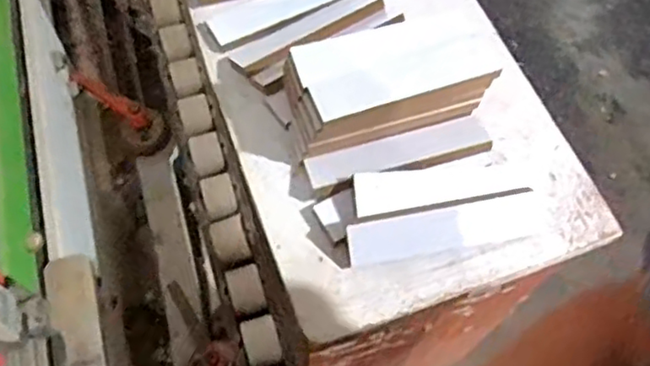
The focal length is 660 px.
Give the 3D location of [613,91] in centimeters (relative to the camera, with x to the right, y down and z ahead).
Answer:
(82.6, -26.2, 188.1)

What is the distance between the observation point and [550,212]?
0.692m

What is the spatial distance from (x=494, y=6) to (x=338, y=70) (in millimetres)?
1576

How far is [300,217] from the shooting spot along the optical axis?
675 millimetres

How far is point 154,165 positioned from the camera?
2.403ft

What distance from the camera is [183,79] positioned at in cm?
57.8

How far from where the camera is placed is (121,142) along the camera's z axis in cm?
72.6

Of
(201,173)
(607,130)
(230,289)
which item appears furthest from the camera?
(607,130)

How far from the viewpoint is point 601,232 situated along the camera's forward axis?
0.681 m

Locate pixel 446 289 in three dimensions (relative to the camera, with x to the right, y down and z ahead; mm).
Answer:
(118, 104, 641)

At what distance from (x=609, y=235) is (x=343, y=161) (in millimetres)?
285

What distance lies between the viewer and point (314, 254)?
65.4cm

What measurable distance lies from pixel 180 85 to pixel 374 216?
22.1 centimetres

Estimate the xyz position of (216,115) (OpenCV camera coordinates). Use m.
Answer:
(-0.093, -0.059, 0.565)

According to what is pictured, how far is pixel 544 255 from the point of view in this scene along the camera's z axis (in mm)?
668

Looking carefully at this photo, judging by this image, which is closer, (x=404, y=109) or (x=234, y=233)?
(x=234, y=233)

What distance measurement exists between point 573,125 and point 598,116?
11.2 centimetres

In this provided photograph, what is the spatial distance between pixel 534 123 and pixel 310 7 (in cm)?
30.4

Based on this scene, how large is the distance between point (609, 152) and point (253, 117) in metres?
1.297

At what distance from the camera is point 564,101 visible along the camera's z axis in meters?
1.719

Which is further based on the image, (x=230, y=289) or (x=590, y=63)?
(x=590, y=63)

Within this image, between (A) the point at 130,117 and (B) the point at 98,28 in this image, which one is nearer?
(A) the point at 130,117

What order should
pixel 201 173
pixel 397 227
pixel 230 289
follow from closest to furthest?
pixel 230 289 → pixel 201 173 → pixel 397 227
